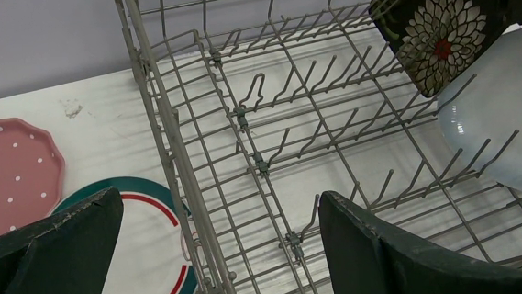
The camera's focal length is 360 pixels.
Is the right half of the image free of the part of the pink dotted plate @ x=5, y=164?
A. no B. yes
B.
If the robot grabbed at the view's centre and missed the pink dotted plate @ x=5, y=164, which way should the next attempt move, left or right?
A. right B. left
B.
